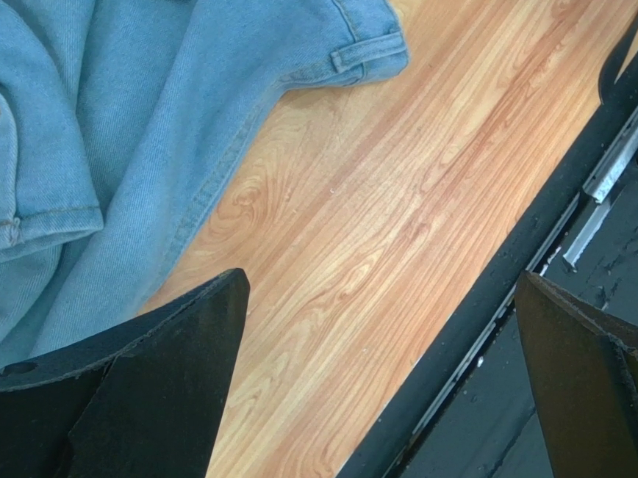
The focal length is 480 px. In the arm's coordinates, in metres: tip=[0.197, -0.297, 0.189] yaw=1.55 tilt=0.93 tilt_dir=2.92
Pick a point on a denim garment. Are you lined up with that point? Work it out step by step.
Denim garment: at (133, 56)
Spot straight below the gripper: (316, 259)
Gap right in the image ≈ -0.111 m
Gap up in the image ≈ 0.120 m
Image right, in the arm's axes = (cos(yaw), sin(yaw)) = (cos(1.55), sin(1.55)) = (0.021, 1.000)
Image up, in the arm's axes = (-sin(yaw), cos(yaw)) = (-1.000, 0.021)
Move = gap right × image right + gap up × image up = -0.111 × (0.021, 1.000) + 0.120 × (-1.000, 0.021) = (-0.122, -0.108) m
Goal = tip + move = (0.197, -0.297) + (-0.122, -0.108) = (0.075, -0.405) m
Distance to move = √((-0.122)² + (-0.108)²) = 0.163 m
Lined up (within 0.02 m)? 0.163 ≥ 0.02, so no
